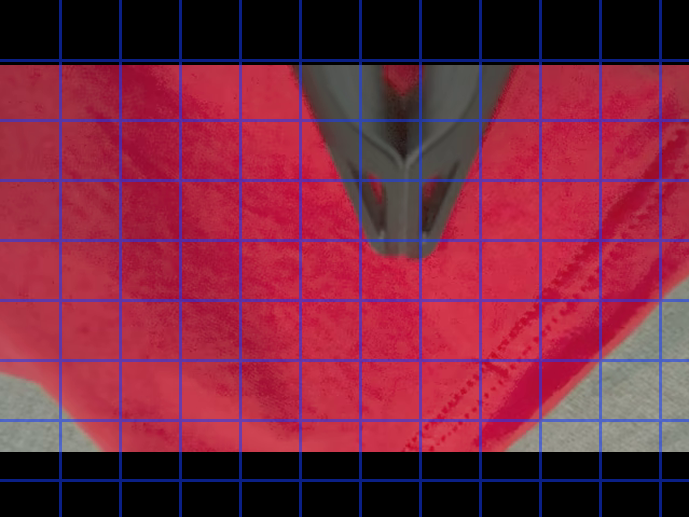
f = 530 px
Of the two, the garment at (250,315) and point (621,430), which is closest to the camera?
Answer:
The garment at (250,315).
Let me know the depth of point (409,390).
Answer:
~11.6 centimeters.
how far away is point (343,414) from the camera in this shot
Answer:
~11.7 centimeters.
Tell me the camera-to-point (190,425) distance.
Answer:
~11.2 centimeters.
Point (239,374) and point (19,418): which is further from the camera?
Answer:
Point (19,418).
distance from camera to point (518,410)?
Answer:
~11.6 centimeters.
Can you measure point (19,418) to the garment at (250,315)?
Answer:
~13.0 centimeters.
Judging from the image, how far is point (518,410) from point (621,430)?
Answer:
~10.6 centimeters.
